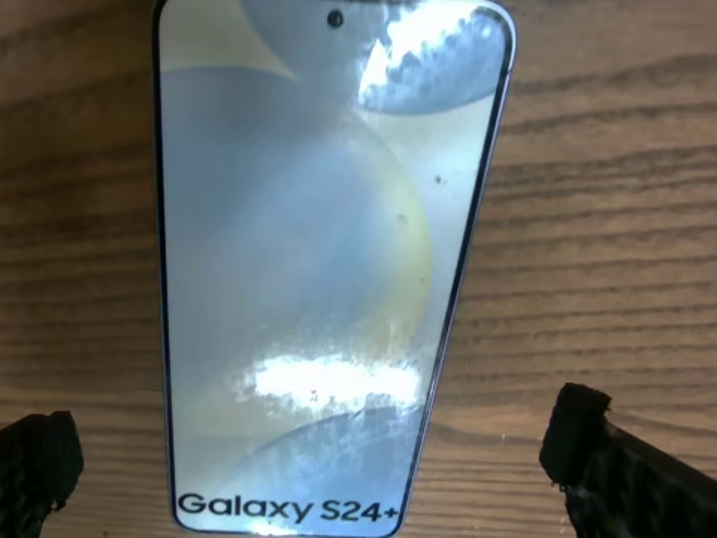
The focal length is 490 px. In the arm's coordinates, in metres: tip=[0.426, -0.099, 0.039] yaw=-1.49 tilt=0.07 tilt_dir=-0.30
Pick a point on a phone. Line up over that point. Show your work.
Phone: pixel (329, 97)
Spot straight below the gripper: (288, 346)
Error right in the picture ≈ 0.008 m
Error up in the picture ≈ 0.062 m
Picture right, in the arm's axes = (cos(yaw), sin(yaw)) = (cos(-1.49), sin(-1.49)) = (0.081, -0.997)
Picture up, in the arm's axes = (-sin(yaw), cos(yaw)) = (0.997, 0.081)
Move = error right × picture right + error up × picture up = 0.008 × (0.081, -0.997) + 0.062 × (0.997, 0.081) = (0.062, -0.003) m
New position = tip + move = (0.426, -0.099) + (0.062, -0.003) = (0.488, -0.102) m
Length of the move = √(0.062² + (-0.003)²) = 0.062 m
Lined up already (within 0.02 m)? 0.062 ≥ 0.02, so no
